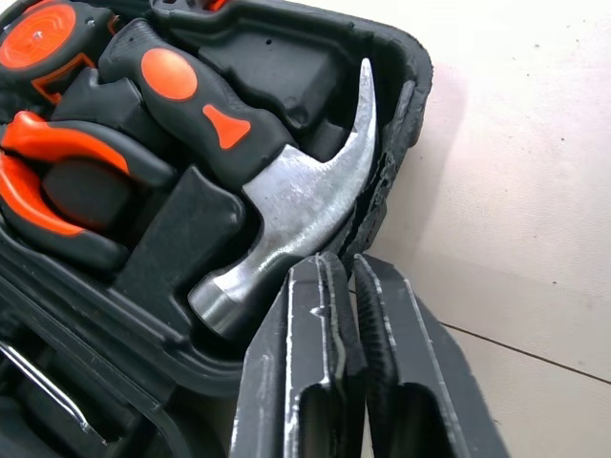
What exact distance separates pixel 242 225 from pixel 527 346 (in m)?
0.095

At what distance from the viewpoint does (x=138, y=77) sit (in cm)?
13.0

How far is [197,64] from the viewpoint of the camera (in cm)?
12.8

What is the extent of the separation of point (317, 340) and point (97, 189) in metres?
0.111

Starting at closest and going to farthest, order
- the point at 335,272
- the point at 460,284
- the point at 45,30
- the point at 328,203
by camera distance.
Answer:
1. the point at 335,272
2. the point at 328,203
3. the point at 460,284
4. the point at 45,30

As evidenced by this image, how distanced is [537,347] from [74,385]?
0.478 feet

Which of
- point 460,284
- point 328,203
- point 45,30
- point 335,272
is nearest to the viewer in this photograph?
point 335,272

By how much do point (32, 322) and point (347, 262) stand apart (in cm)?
10.7

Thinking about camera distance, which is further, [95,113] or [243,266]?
[95,113]

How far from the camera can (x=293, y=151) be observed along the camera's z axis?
0.112 meters

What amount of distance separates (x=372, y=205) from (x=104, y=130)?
96 millimetres

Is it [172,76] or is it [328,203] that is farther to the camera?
[172,76]

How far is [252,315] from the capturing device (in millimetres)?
111

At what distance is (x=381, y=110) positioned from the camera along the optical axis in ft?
0.395

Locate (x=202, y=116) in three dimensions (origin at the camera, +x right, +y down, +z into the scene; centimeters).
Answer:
(-3.2, -3.7, 12.1)

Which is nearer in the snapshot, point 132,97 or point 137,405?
point 137,405

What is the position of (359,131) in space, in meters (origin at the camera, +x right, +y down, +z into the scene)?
(0.016, -0.029, 0.109)

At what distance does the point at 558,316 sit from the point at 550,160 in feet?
0.181

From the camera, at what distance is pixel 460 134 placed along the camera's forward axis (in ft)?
0.480

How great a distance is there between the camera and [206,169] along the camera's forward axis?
124 millimetres

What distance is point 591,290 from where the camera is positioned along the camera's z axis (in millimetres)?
116

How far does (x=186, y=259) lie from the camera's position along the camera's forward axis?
120 millimetres

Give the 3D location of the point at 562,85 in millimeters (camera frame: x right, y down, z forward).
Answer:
(99, -56, 143)
